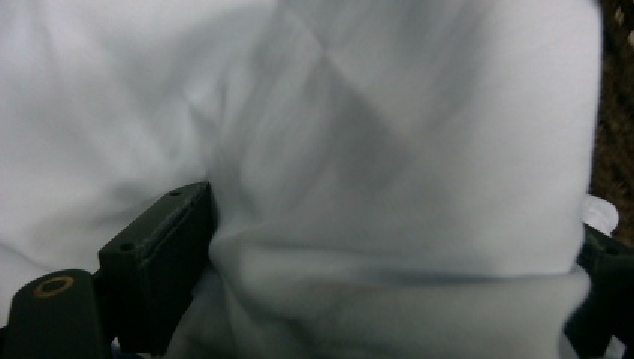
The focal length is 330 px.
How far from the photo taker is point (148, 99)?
10.9 cm

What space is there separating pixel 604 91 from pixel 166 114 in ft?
0.559

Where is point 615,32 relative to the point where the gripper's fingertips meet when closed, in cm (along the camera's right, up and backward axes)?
(11.3, 6.8, -2.0)

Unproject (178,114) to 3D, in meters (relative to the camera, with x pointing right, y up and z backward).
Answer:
(-0.047, 0.022, -0.110)

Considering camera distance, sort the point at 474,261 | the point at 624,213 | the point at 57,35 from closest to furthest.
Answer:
the point at 474,261 → the point at 57,35 → the point at 624,213

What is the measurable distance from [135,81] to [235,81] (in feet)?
0.112

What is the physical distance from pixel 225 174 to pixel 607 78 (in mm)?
156

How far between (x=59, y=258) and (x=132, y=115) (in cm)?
5.0

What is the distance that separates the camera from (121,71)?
0.108 m

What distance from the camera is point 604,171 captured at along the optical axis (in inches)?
5.06

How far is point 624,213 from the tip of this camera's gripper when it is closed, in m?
0.111

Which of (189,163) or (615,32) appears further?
(615,32)

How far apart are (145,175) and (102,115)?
0.024 metres

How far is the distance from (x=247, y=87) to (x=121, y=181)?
0.051 metres

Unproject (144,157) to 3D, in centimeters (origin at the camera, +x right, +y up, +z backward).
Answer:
(-5.7, 0.7, -10.7)

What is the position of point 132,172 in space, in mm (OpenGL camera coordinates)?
(-60, 2, -105)

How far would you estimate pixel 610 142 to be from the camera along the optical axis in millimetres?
129

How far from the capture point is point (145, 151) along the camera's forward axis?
0.107 meters

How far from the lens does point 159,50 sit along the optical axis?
109 millimetres

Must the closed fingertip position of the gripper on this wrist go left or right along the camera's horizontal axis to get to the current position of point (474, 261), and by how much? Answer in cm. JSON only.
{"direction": "right", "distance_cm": 2.2}

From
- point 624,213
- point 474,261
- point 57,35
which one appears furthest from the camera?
point 624,213

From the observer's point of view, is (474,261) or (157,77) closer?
(474,261)

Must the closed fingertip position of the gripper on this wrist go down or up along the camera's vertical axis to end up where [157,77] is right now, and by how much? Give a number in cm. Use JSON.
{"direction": "up", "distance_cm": 4.2}

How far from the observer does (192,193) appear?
92 millimetres

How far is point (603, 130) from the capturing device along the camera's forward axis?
130 millimetres

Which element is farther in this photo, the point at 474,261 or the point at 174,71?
the point at 174,71

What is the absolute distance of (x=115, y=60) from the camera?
0.352ft
